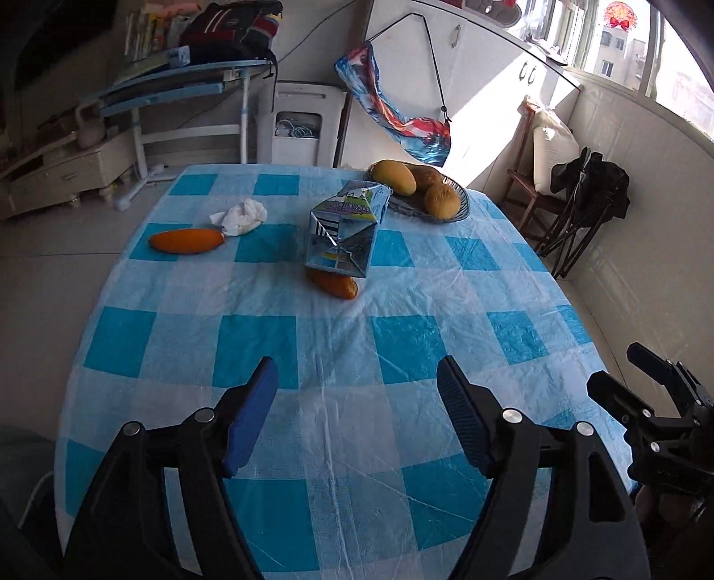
In terms of distance to the camera, between the spot at pixel column 375, row 165 and the spot at pixel column 426, row 132 the larger belongs to the spot at pixel column 426, row 132.
The distance from the camera to the spot at pixel column 377, row 279 is 23.5 cm.
The spot at pixel column 426, row 132 and the spot at pixel column 207, row 241 are 111.3 cm apart.
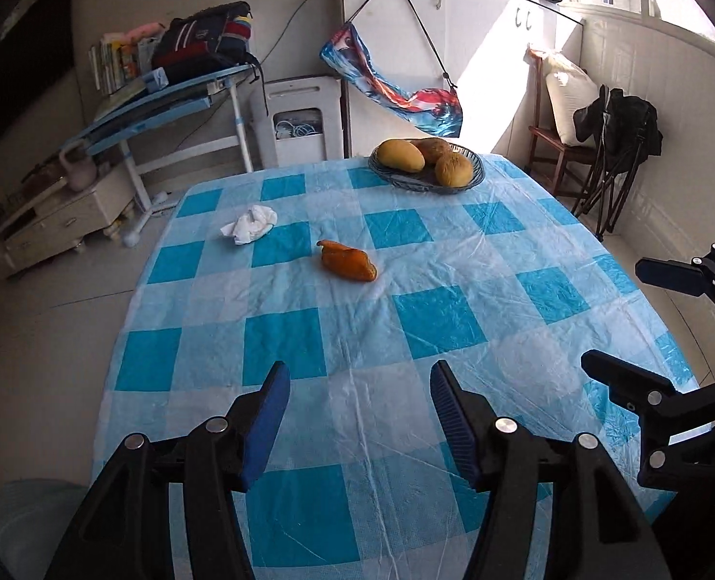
In terms of distance to the camera, between the spot at pixel column 578, row 418 and the spot at pixel column 501, row 304 the larger belongs to the spot at pixel column 501, row 304.
The distance from the camera to the spot at pixel column 345, row 323 is 20.4 cm.
The spot at pixel column 270, row 343 and the spot at pixel column 136, row 159 are 161.3 cm apart.
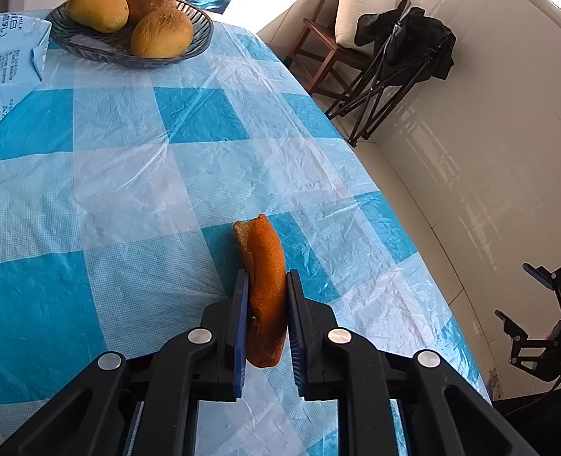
In terms of distance to the camera, between the spot at pixel column 322, row 129 and the spot at pixel column 36, row 107 the larger belongs to the spot at pixel column 322, row 129.
The distance from the camera to the spot at pixel column 74, row 284 is 9.1 cm.
The spot at pixel column 322, row 129 and the spot at pixel column 155, row 151 are 14.3 cm apart.
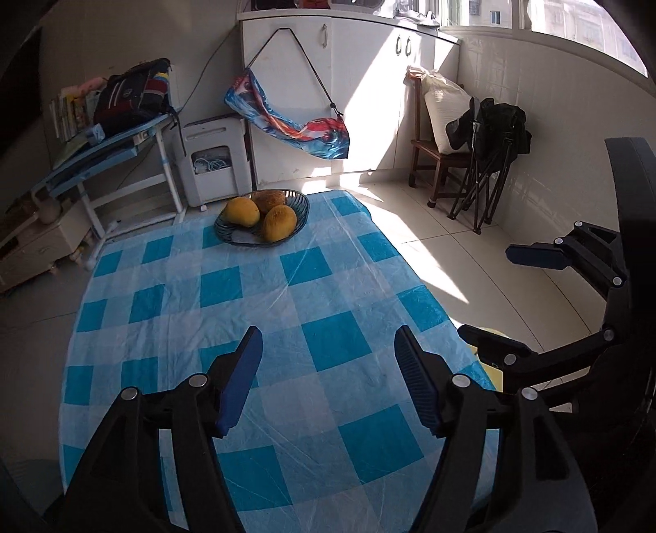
In terms of distance to the camera, between the spot at pixel column 368, row 320 and the spot at pixel column 232, row 266 the larger belongs to the spot at pixel column 232, row 266.
The distance from the camera to the spot at pixel column 191, row 216 is 118.3 cm.
The spot at pixel column 232, row 266 and the spot at pixel column 169, row 287 are 9.3 cm apart.
